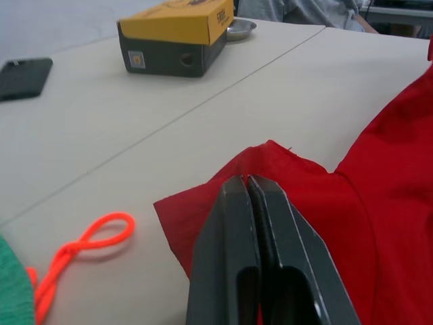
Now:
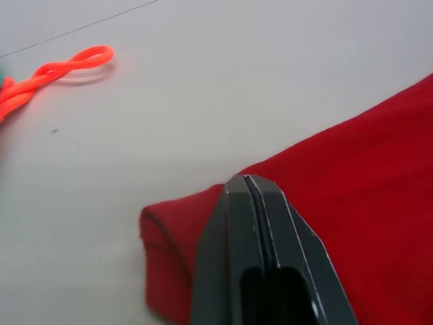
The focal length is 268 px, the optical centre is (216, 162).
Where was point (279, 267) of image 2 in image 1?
on the gripper
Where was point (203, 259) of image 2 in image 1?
on the gripper
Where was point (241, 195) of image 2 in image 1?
on the gripper
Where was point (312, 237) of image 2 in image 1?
on the gripper
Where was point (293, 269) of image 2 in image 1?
on the gripper
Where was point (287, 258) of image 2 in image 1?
on the gripper
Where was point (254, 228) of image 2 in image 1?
on the gripper
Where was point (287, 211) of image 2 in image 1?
on the gripper
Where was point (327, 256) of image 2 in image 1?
on the gripper
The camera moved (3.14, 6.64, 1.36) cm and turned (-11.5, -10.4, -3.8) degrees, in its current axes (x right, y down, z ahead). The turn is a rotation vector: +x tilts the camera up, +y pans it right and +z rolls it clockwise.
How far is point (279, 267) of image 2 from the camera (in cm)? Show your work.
Match in image 1: it moves with the camera, so can't triangulate
Estimated depth ~ 5.6 cm
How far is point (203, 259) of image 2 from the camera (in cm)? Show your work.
Match in image 1: it moves with the camera, so can't triangulate
Estimated depth ~ 6.1 cm
